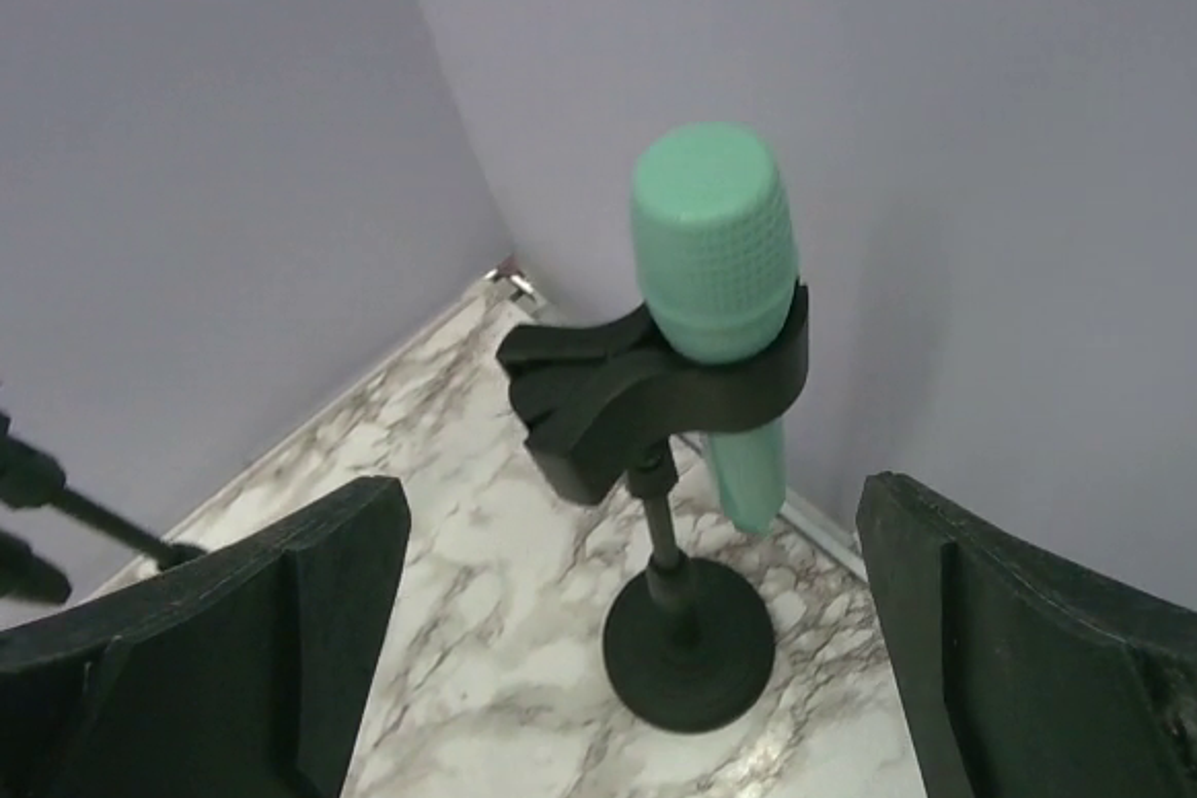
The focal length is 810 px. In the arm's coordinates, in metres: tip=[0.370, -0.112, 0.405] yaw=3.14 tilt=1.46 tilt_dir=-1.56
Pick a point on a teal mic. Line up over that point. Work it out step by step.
Teal mic: pixel (710, 214)
Where the gripper would land: (735, 792)
Gap right in the image ~ 0.018 m, after correcting for the viewing angle (in raw pixels, the point is left of the landing spot)
Gap up in the image ~ 0.076 m
Image right, in the arm's axes = (cos(yaw), sin(yaw)) = (cos(3.14), sin(3.14)) = (-1.000, 0.002)
Image up, in the arm's axes = (-sin(yaw), cos(yaw)) = (-0.002, -1.000)
Move = gap right * image right + gap up * image up = 0.018 * (-1.000, 0.002) + 0.076 * (-0.002, -1.000) = (-0.018, -0.076) m
Goal = tip + move = (0.370, -0.112) + (-0.018, -0.076) = (0.352, -0.188) m
Distance to move = sqrt((-0.018)**2 + (-0.076)**2) = 0.078 m
Lined up before the move (within 0.02 m)? 0.078 >= 0.02, so no
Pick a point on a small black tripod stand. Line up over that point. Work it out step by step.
Small black tripod stand: pixel (601, 395)
Where the gripper would land: (735, 792)
Gap right in the image ~ -0.020 m
Gap up in the image ~ 0.067 m
Image right, in the arm's axes = (cos(yaw), sin(yaw)) = (cos(3.14), sin(3.14)) = (-1.000, 0.002)
Image up, in the arm's axes = (-sin(yaw), cos(yaw)) = (-0.002, -1.000)
Move = gap right * image right + gap up * image up = -0.020 * (-1.000, 0.002) + 0.067 * (-0.002, -1.000) = (0.020, -0.067) m
Goal = tip + move = (0.370, -0.112) + (0.020, -0.067) = (0.390, -0.179) m
Distance to move = sqrt(0.020**2 + (-0.067)**2) = 0.070 m
Lined up before the move (within 0.02 m)? 0.070 >= 0.02, so no
